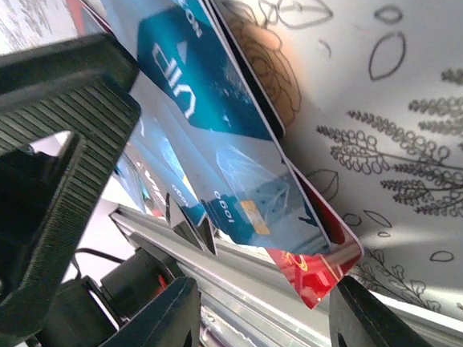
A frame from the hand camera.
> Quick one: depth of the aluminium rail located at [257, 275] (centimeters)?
Roughly 18.7 centimeters
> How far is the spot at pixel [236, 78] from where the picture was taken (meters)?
Roughly 0.076 meters
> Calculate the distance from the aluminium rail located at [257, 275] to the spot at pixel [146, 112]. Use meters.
Roughly 0.107 meters
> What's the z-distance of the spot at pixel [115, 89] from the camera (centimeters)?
Roughly 8.6 centimeters
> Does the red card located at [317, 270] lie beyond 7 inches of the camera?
No
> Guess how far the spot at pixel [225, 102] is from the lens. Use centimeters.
Roughly 8.2 centimeters
